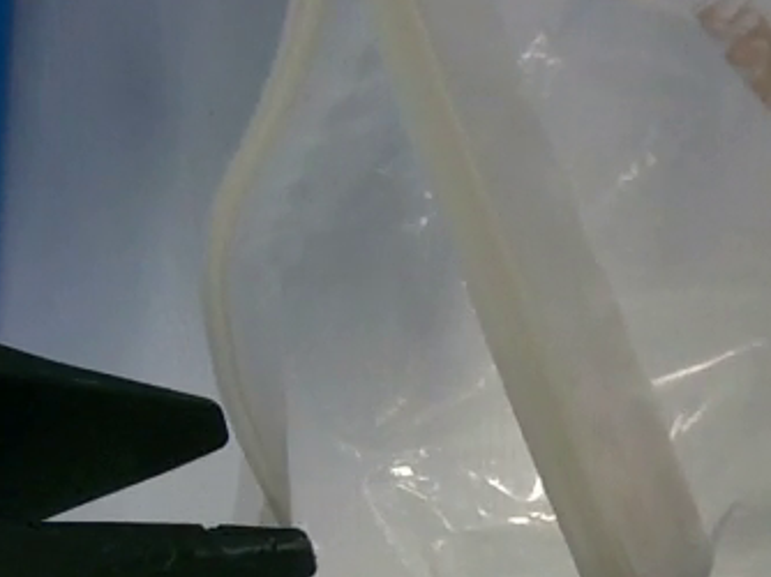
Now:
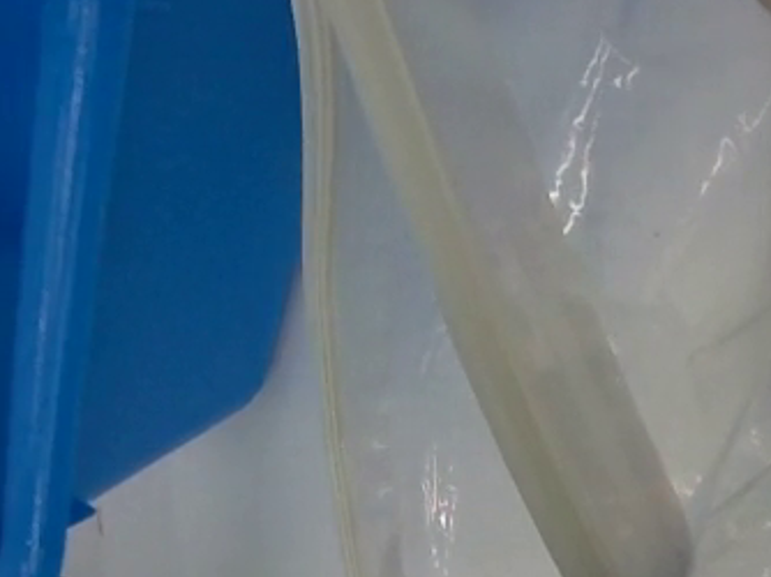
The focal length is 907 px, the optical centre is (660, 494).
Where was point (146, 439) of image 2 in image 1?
out of view
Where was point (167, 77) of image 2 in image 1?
out of view
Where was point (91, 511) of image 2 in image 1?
out of view
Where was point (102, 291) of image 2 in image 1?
out of view
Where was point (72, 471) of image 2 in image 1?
out of view
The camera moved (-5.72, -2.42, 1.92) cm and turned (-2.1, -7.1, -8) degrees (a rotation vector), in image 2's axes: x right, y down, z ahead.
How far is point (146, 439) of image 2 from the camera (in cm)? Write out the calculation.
Match in image 1: out of view, so can't triangulate
Estimated depth ≈ 29.3 cm
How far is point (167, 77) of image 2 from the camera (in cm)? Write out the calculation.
Match in image 1: out of view, so can't triangulate
Estimated depth ≈ 21.9 cm
